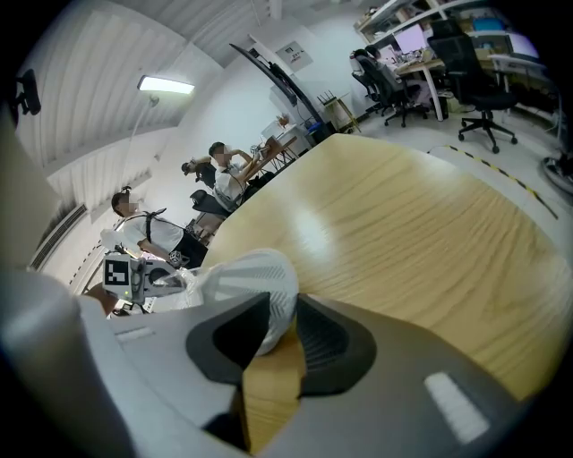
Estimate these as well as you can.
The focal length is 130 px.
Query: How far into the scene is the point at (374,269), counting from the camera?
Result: 0.099 m
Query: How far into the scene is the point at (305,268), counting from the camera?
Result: 0.148 m
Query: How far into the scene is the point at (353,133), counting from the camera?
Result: 2.161 m
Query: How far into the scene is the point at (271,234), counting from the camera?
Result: 0.247 m
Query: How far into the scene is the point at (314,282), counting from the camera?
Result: 0.130 m
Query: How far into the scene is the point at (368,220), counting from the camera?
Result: 0.131 m
